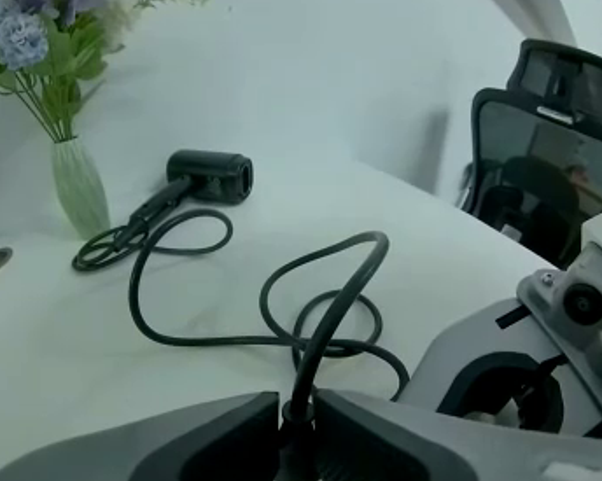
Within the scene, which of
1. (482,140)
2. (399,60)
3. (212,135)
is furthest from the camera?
(482,140)

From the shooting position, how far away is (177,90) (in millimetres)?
376

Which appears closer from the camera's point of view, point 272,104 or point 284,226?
point 284,226

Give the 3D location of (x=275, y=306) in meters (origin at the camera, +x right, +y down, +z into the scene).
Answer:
(-0.023, 0.061, 0.237)

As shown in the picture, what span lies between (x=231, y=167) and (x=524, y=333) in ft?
1.205

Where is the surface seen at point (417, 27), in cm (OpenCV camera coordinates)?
(30.1, -56.1, 55.8)

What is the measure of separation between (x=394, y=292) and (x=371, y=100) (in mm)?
531

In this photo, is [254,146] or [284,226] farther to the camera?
[254,146]

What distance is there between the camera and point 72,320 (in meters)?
0.196

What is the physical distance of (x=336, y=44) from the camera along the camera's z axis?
482mm

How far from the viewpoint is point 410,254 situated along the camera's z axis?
0.323 meters

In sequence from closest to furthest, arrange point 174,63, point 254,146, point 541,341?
1. point 541,341
2. point 174,63
3. point 254,146

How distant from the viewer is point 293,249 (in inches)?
12.36

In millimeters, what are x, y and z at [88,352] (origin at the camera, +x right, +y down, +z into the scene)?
(-177, 91, 173)

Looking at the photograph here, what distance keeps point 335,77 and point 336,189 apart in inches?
10.29

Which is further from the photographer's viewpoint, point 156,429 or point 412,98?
point 412,98

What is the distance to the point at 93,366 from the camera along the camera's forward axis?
0.164 m

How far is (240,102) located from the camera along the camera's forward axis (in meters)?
0.445

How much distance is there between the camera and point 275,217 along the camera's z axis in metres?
0.376

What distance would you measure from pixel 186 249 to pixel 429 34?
81.3 centimetres

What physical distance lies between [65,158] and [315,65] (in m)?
0.464

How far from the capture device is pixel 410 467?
0.048 m

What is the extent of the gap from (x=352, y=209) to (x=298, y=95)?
270 mm
